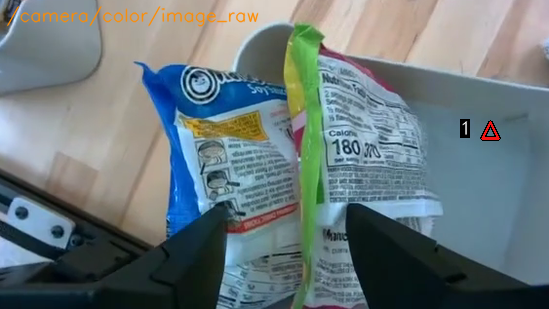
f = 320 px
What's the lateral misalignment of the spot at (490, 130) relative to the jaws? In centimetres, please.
Right by 14.5 cm
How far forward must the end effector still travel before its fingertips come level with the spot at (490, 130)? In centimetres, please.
10.8 cm
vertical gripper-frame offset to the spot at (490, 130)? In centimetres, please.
Up by 0.4 cm
